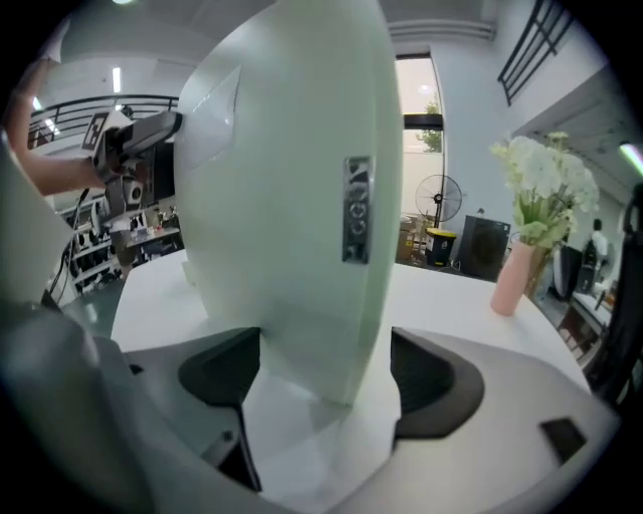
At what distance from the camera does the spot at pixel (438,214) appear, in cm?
224.1 cm

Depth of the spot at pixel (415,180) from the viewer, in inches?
99.5 in

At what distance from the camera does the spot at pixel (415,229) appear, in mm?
2207 mm

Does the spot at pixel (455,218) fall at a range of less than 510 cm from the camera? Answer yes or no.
yes

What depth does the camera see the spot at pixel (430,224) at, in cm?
236.3 cm

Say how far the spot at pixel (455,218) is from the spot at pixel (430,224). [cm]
46.9 cm

